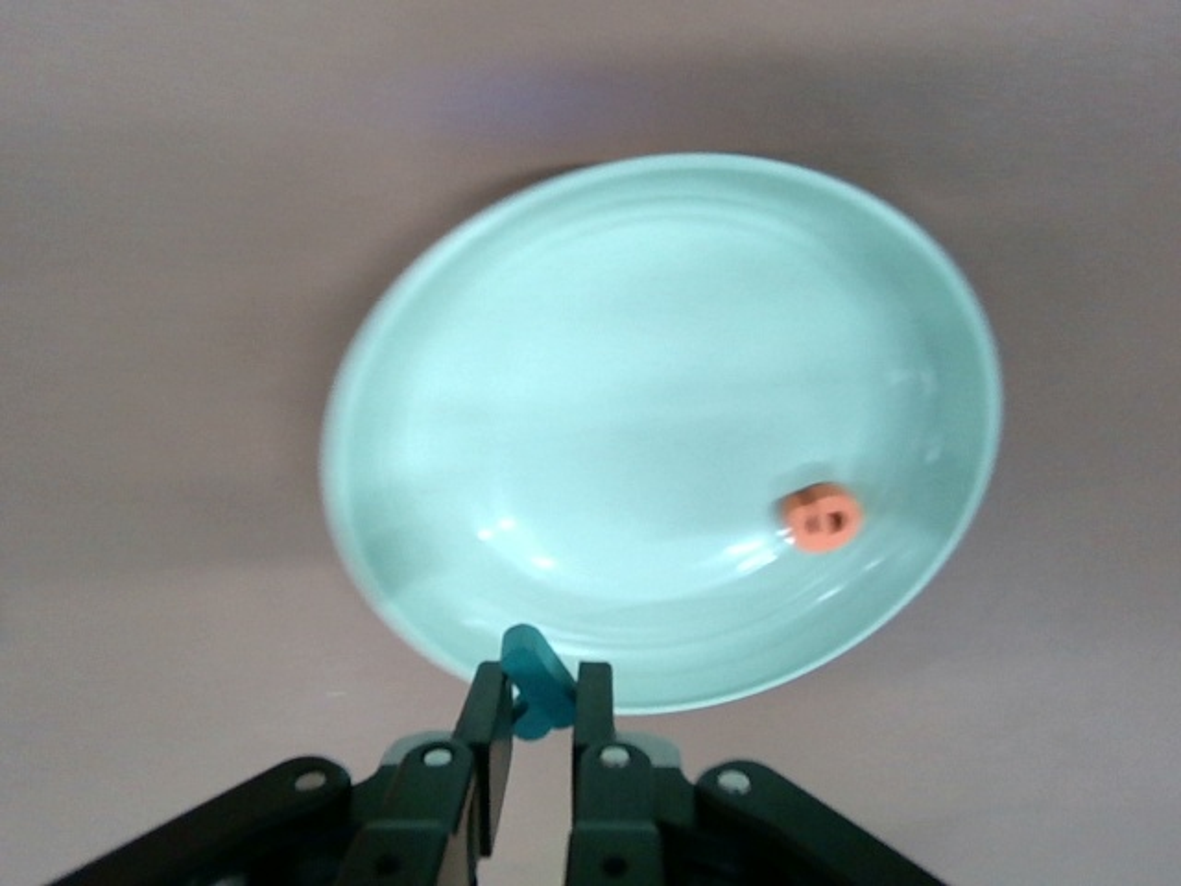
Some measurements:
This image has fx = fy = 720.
1. What would the teal letter at (537, 676) measure tip to tip?
A) 0.9 inches B) 1.4 inches
A) 0.9 inches
2. At what distance from the camera does the green plate at (554, 370) appear?
A) 5.4 inches B) 8.3 inches
B) 8.3 inches
3. What's the camera depth reading for the teal letter at (537, 676)?
A) 3.9 inches B) 6.0 inches C) 2.6 inches
B) 6.0 inches
4. Hey, how wide's the teal letter at (537, 676) in inches?
0.5 inches
5. Please determine how far apart the green plate at (554, 370) and the teal letter at (537, 676) are.
A) 2.6 inches B) 3.7 inches
B) 3.7 inches
